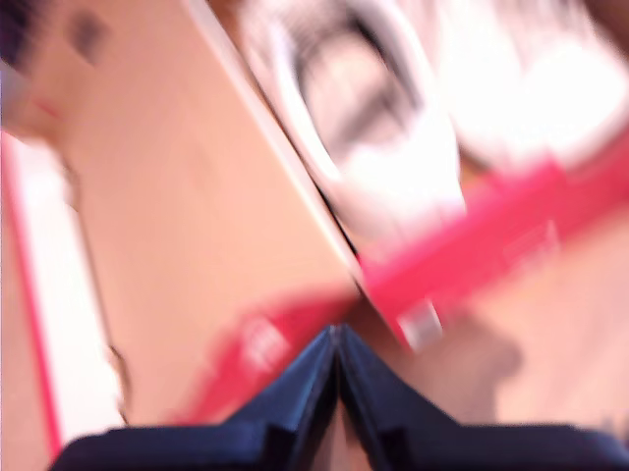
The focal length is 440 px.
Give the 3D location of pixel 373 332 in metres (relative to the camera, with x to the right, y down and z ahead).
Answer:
(0.029, 0.053, 0.268)

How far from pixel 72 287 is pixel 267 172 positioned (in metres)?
0.192

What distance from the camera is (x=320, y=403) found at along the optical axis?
0.095 m

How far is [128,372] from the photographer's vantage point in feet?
0.911

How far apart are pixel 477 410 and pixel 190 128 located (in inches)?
8.73

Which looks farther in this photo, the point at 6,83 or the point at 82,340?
the point at 6,83

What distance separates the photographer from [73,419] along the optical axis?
256mm

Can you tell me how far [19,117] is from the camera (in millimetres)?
391

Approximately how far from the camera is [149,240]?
0.278 meters

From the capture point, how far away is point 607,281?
0.240 m

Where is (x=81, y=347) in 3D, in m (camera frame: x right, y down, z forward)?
(-0.156, 0.066, 0.285)

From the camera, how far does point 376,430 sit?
77mm

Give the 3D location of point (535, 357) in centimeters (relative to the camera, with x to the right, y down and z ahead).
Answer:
(11.0, 6.0, 23.6)

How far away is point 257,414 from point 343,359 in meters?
0.032

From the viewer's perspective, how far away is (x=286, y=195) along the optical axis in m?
0.197

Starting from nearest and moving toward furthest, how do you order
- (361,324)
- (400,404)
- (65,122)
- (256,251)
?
(400,404) → (256,251) → (361,324) → (65,122)

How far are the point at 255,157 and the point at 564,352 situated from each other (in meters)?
0.187

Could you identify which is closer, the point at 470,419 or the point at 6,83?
the point at 470,419

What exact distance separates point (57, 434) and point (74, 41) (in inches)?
12.16

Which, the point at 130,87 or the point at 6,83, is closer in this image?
the point at 130,87

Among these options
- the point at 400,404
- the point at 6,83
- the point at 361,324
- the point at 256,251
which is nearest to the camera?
the point at 400,404

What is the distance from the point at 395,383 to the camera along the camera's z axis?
0.094 meters

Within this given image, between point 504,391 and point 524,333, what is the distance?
0.108 ft
